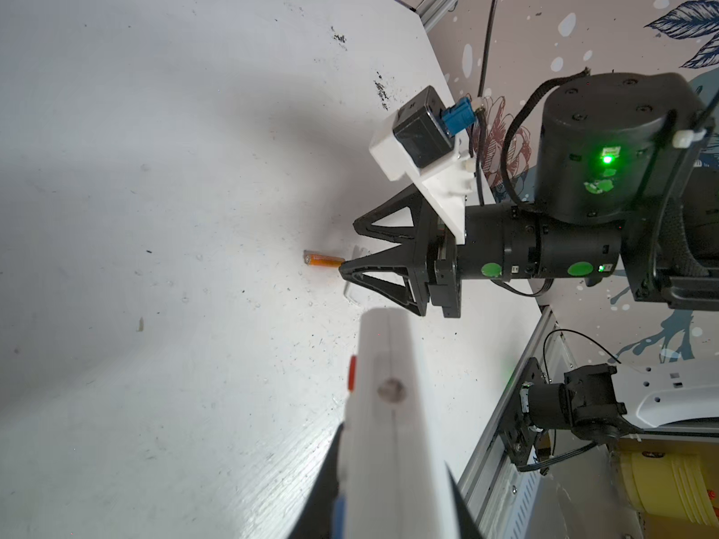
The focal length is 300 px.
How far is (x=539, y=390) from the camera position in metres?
0.465

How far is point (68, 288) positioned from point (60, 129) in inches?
3.88

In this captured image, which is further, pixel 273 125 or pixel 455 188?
pixel 273 125

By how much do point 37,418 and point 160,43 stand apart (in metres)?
0.268

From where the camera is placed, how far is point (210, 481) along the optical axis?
0.681ft

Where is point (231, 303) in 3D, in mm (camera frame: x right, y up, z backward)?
(-99, -24, -245)

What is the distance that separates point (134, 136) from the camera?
9.20 inches

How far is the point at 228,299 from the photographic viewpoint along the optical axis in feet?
0.801

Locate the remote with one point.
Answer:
(391, 410)

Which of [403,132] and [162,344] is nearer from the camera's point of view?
[403,132]

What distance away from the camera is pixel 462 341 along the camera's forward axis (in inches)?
17.15

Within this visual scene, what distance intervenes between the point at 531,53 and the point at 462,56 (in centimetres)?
15.7

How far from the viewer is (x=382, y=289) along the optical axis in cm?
26.1

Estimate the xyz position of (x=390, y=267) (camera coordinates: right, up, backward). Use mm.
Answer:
(24, 1, -228)

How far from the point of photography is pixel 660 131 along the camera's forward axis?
133 mm

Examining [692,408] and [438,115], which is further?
[692,408]

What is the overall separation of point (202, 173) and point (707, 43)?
0.746 m

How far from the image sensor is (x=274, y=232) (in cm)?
28.6
